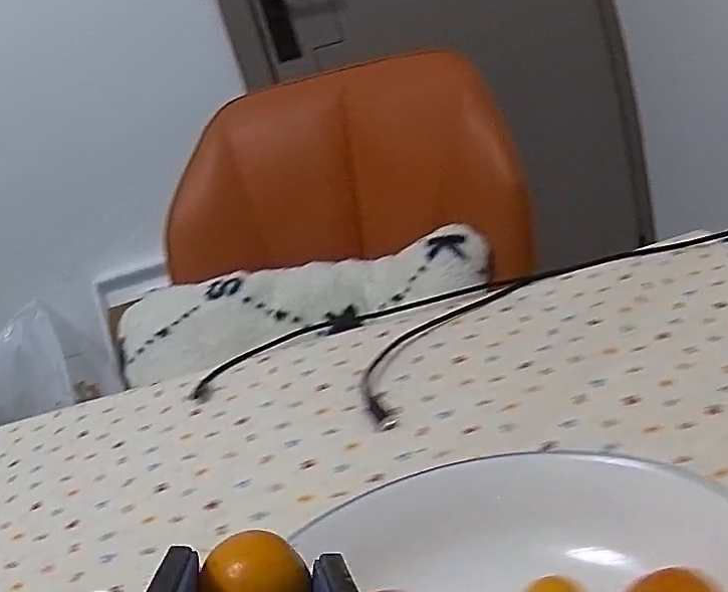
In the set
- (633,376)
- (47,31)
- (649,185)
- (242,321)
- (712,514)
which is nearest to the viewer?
(712,514)

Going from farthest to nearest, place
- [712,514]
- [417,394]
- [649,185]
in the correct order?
[649,185], [417,394], [712,514]

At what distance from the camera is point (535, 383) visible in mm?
415

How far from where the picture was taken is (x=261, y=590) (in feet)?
0.401

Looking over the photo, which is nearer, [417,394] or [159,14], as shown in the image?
[417,394]

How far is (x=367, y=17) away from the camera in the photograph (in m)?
1.623

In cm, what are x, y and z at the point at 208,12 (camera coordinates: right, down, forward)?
(-33.3, -65.1, 159.8)

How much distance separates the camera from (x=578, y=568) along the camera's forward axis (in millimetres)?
261

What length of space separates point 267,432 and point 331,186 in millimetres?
563

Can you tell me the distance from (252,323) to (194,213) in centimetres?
19.1

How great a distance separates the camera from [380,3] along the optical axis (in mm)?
1615

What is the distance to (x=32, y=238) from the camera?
172.6 centimetres

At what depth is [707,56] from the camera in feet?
4.255

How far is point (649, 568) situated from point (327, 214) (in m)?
0.763

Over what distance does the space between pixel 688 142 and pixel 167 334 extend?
1191mm

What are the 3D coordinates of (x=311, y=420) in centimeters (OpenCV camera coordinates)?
(-3.1, 7.4, 44.4)

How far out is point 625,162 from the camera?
5.843 ft

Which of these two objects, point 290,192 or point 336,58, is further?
point 336,58

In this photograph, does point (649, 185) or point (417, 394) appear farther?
point (649, 185)

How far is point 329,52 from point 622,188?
0.784 m

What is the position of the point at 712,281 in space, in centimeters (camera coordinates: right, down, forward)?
(24.1, -1.5, 48.0)

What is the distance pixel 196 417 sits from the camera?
485 millimetres

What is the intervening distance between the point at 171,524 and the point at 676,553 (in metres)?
0.255
